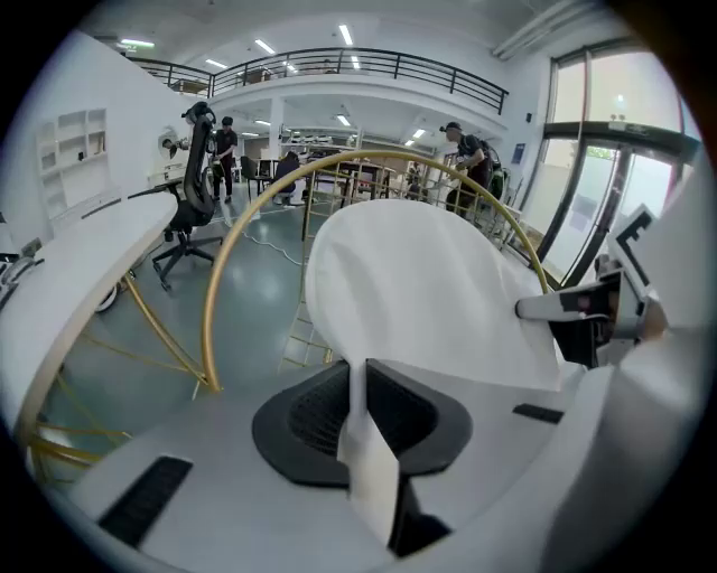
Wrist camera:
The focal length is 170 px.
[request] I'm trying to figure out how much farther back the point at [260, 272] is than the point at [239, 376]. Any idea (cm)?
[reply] 50.8 cm
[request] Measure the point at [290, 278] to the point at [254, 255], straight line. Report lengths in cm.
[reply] 42.0 cm
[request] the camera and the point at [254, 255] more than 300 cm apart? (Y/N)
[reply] N
